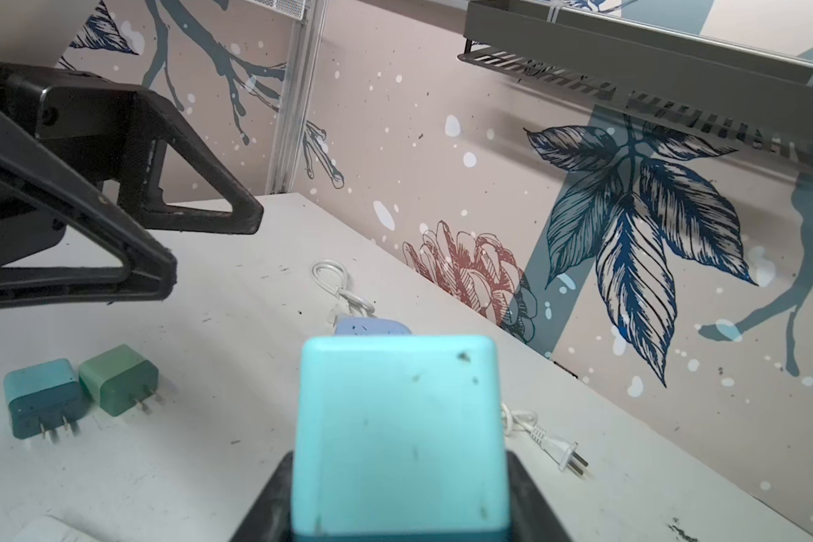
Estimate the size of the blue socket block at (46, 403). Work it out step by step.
True span ≈ 5.0 cm
Edge pixels: (36, 364), (54, 429)
Apparent span = √((54 - 36)² + (429 - 364)²) = 67 px
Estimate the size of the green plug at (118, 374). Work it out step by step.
True span ≈ 4.9 cm
Edge pixels: (105, 351), (135, 403)
Apparent span = √((135 - 105)² + (403 - 351)²) = 60 px
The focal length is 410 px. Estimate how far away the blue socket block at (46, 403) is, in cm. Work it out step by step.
Distance from the camera = focal length × true span / apparent span = 410 × 5.0 / 67 = 30.6 cm
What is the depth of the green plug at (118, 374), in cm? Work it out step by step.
Distance from the camera = focal length × true span / apparent span = 410 × 4.9 / 60 = 33.5 cm
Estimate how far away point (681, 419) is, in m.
0.548
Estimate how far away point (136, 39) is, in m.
0.615
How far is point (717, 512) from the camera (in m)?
0.442
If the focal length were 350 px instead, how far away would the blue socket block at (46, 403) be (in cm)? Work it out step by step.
Distance from the camera = focal length × true span / apparent span = 350 × 5.0 / 67 = 26.1 cm
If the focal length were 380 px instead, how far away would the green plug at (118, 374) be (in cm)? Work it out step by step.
Distance from the camera = focal length × true span / apparent span = 380 × 4.9 / 60 = 31.0 cm
